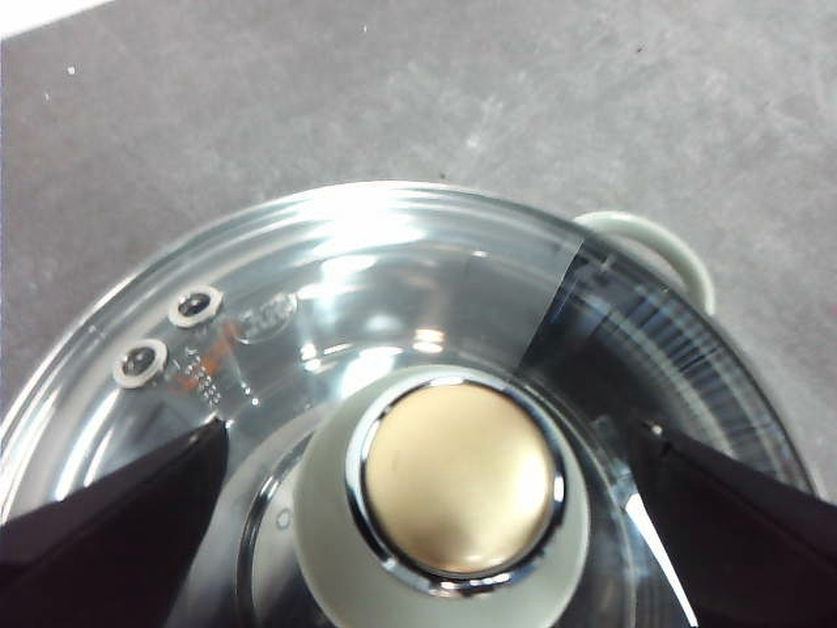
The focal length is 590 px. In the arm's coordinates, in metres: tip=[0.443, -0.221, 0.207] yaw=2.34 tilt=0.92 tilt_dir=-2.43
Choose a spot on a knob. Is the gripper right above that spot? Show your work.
Knob: pixel (455, 478)
Spot straight below the gripper: (427, 435)
Offset right in the image ≈ 0.005 m
Offset up in the image ≈ -0.012 m
Image right, in the arm's axes = (cos(yaw), sin(yaw)) = (cos(2.34), sin(2.34)) = (-0.696, 0.718)
Image up, in the arm's axes = (-sin(yaw), cos(yaw)) = (-0.718, -0.696)
Move = offset right · image right + offset up · image up = 0.005 · (-0.696, 0.718) + (-0.012) · (-0.718, -0.696) = (0.005, 0.012) m
Goal = tip + move = (0.443, -0.221) + (0.005, 0.012) = (0.448, -0.209) m
Length of the move = √(0.005² + 0.012²) = 0.013 m
Lined up (within 0.02 m)? 0.013 < 0.02, so yes
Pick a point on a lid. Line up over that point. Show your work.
Lid: pixel (392, 274)
Spot straight below the gripper: (427, 435)
Offset right in the image ≈ -0.009 m
Offset up in the image ≈ 0.088 m
Image right, in the arm's axes = (cos(yaw), sin(yaw)) = (cos(2.34), sin(2.34)) = (-0.696, 0.718)
Image up, in the arm's axes = (-sin(yaw), cos(yaw)) = (-0.718, -0.696)
Move = offset right · image right + offset up · image up = -0.009 · (-0.696, 0.718) + 0.088 · (-0.718, -0.696) = (-0.057, -0.068) m
Goal = tip + move = (0.443, -0.221) + (-0.057, -0.068) = (0.386, -0.289) m
Length of the move = √((-0.057)² + (-0.068)²) = 0.089 m
Lined up already (within 0.02 m)? 0.089 ≥ 0.02, so no
